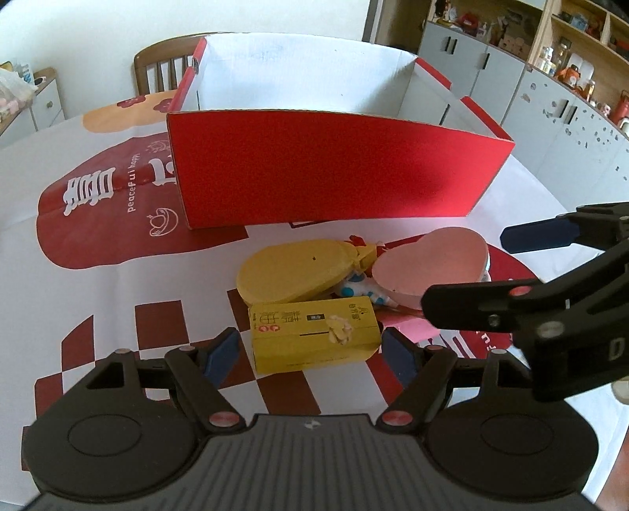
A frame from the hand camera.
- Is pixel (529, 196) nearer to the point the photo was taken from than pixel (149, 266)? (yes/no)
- no
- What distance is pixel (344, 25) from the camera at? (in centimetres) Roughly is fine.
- about 97 cm
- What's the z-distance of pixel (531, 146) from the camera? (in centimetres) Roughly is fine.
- about 145 cm
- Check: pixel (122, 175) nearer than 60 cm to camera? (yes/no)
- yes
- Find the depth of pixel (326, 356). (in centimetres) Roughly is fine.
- about 15 cm
